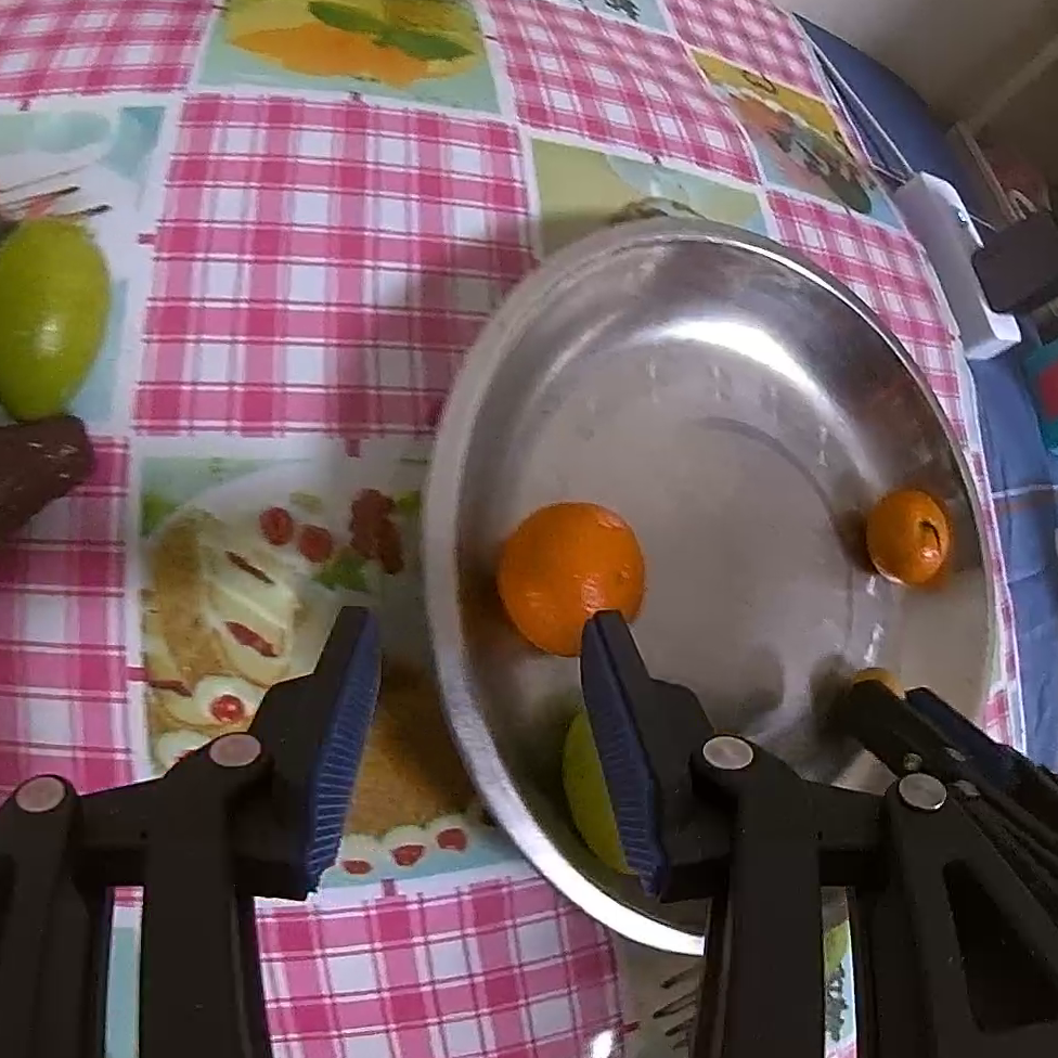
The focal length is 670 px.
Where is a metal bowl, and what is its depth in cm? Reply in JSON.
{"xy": [676, 374], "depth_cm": 22.3}
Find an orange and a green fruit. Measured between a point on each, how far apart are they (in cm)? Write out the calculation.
Orange: at (573, 559), depth ≈ 15.6 cm
Green fruit: at (43, 295), depth ≈ 13.4 cm
Difference across the image ≈ 14.3 cm
Depth difference = 15.6 - 13.4 = 2.2 cm
Distance = √(difference across the image² + depth difference²) = √(14.3² + 2.2²) = 14.5 cm
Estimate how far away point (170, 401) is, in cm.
16.8
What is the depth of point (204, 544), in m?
0.16
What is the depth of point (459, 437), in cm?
15.5
